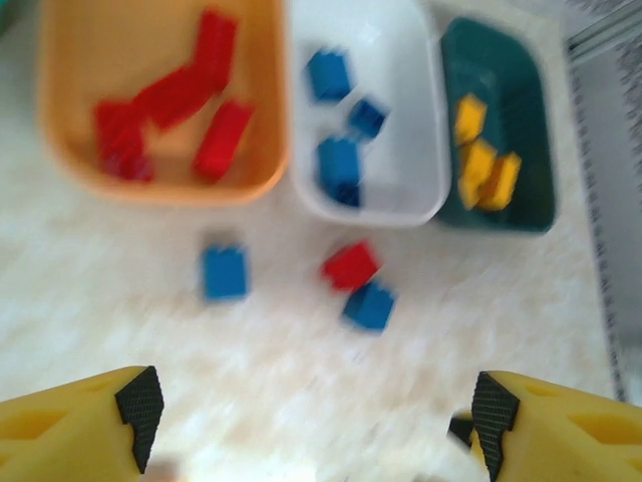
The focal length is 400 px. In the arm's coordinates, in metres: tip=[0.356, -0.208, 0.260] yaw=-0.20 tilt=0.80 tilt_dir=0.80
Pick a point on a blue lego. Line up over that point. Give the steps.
Blue lego: pixel (368, 306)
Where the gripper would land: (161, 341)
Offset right in the picture: about 0.170 m
Offset up in the picture: about 0.030 m
Picture right, in the arm's axes = (cos(yaw), sin(yaw)) = (cos(-0.20), sin(-0.20)) = (0.980, -0.199)
Picture up, in the arm's axes = (-sin(yaw), cos(yaw)) = (0.199, 0.980)
Move = offset right * picture right + offset up * picture up = 0.170 * (0.980, -0.199) + 0.030 * (0.199, 0.980) = (0.173, -0.004) m
Target = tip + move = (0.356, -0.208) + (0.173, -0.004) = (0.529, -0.212) m
Distance to move = sqrt(0.173^2 + (-0.004)^2) = 0.173 m
Lined up already (within 0.02 m)? 0.173 >= 0.02, so no
